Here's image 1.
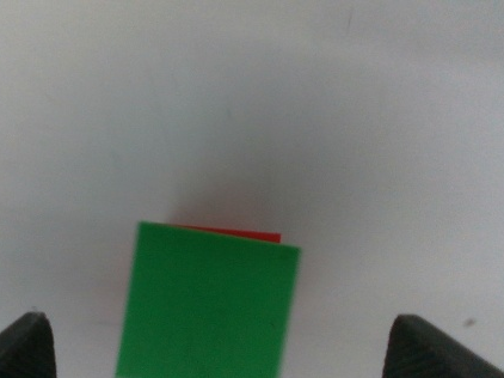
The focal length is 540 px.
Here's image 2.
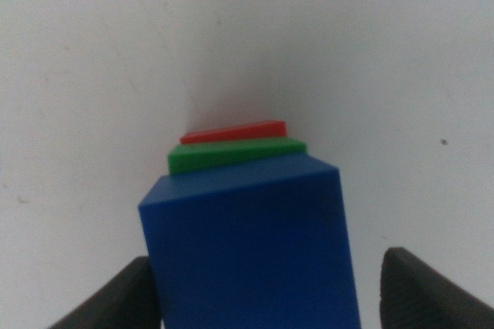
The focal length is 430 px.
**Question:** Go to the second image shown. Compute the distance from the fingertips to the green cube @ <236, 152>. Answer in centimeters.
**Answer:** 7.1 cm

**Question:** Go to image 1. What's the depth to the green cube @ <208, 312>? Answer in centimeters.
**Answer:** 15.7 cm

